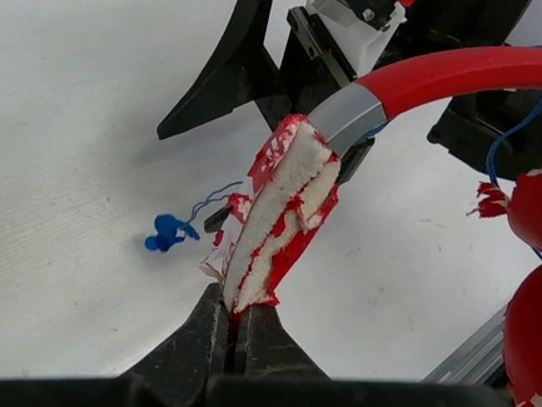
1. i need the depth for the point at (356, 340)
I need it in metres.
0.470
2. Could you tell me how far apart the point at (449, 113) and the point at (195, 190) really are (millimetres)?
208
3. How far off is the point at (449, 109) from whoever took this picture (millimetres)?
318
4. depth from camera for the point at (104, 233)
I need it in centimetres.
37.1
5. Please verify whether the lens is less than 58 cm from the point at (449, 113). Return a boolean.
True
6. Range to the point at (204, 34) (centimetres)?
45.1
